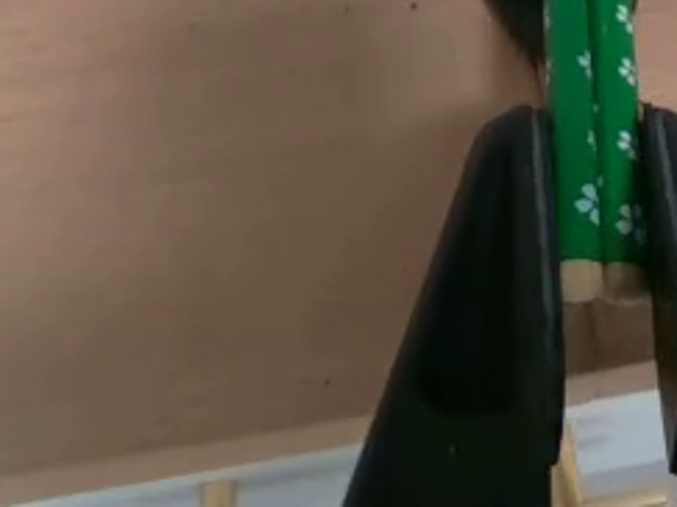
1. Tell me the distance from the viewpoint to point (x=232, y=157).
Options: 16.8cm | 11.8cm
16.8cm
2. I want to know how far point (x=631, y=90) is from the camera.
Options: 12.1cm | 20.8cm
12.1cm
3. Of the two, point (x=215, y=59) and point (x=224, y=435), which is closest to the camera?
Options: point (x=224, y=435) | point (x=215, y=59)
point (x=224, y=435)
4. Guess how far point (x=260, y=1) is from the lens.
Options: 4.3cm | 18.1cm | 37.2cm | 8.8cm
18.1cm
5. Give the depth of point (x=296, y=444) relative to the camera.
Options: 3.5cm | 14.7cm | 7.2cm | 1.7cm
14.7cm
